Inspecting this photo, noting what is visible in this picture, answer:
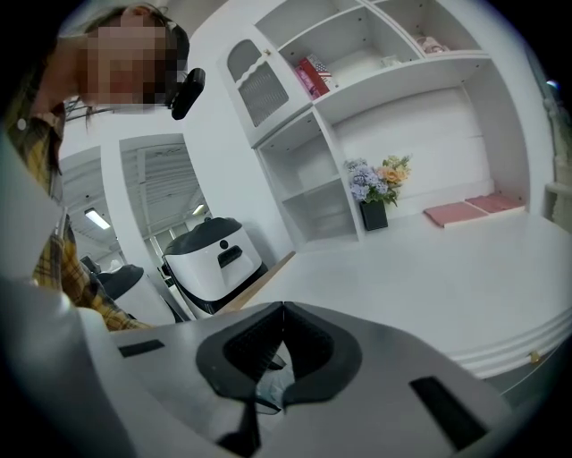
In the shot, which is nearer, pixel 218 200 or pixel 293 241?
pixel 293 241

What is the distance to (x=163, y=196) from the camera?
2475mm

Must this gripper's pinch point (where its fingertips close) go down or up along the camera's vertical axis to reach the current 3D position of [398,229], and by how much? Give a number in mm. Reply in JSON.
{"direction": "up", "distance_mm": 61}

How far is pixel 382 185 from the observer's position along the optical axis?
35.7 cm

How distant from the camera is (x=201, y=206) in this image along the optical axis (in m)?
3.755

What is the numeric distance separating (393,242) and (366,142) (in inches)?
17.11

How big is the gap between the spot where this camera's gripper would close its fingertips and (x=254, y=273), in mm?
777

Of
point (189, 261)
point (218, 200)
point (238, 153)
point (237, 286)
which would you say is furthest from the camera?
point (218, 200)

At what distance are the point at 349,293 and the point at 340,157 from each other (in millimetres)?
418

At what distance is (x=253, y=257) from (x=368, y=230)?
2.234 feet

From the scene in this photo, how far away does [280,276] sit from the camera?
1.498ft

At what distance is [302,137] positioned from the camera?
528 mm

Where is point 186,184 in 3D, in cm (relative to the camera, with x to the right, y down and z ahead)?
(-237.5, -111.8, 268.8)

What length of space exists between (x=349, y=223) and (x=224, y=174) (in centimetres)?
103.1

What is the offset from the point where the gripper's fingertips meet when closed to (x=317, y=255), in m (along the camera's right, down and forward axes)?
(0.125, 0.036, 0.388)

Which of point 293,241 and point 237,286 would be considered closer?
point 293,241

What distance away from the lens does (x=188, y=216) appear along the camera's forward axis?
12.562 ft

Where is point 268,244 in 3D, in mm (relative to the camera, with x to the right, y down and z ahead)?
(-141, 103, 1060)

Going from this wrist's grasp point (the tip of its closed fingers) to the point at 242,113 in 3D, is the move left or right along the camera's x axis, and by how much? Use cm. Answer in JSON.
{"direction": "left", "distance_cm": 17.8}

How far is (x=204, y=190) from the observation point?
132.5cm

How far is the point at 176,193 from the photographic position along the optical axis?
9.082ft

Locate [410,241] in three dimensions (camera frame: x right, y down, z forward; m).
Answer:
(0.367, 0.030, 0.315)

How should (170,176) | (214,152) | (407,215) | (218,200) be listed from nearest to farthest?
1. (407,215)
2. (214,152)
3. (218,200)
4. (170,176)

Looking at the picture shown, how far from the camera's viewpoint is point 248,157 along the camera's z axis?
2.774 ft

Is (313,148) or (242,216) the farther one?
(242,216)

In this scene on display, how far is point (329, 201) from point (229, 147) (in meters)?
0.864

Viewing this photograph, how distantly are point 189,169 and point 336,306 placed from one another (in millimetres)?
3204
